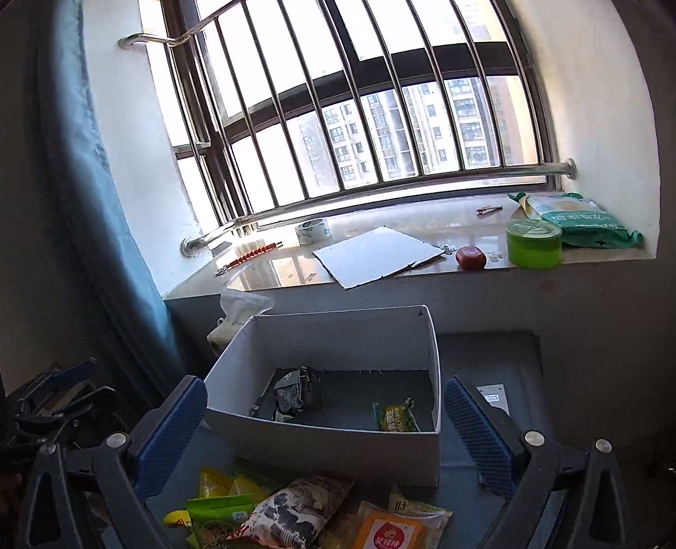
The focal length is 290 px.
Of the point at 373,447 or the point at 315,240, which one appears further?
the point at 315,240

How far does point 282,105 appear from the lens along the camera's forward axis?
0.826m

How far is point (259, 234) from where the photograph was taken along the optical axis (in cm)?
111.0

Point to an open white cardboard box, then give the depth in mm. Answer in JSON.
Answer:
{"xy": [327, 449], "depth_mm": 250}

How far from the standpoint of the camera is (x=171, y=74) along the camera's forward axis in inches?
30.44

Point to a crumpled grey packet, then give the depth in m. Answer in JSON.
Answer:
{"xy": [297, 391], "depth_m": 0.378}

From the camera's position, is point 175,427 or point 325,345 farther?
point 325,345

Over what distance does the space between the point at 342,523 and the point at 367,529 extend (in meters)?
0.061

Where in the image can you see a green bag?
[579, 221]

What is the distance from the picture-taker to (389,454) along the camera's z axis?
22.9 cm

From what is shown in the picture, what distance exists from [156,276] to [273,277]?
420 mm

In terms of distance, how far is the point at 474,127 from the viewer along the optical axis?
68.1cm

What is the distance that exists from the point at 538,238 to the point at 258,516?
48.3 cm

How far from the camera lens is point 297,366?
0.490m

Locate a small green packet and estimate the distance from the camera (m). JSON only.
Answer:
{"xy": [395, 415], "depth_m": 0.309}

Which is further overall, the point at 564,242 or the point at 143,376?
the point at 143,376

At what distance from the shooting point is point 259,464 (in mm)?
319

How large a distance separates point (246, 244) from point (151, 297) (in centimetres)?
44.6

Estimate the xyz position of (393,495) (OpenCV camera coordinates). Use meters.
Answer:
(0.064, 0.236, 0.239)

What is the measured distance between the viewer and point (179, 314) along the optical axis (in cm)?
71.0

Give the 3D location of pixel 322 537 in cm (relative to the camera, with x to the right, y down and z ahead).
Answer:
(-1.0, 25.1, 18.8)
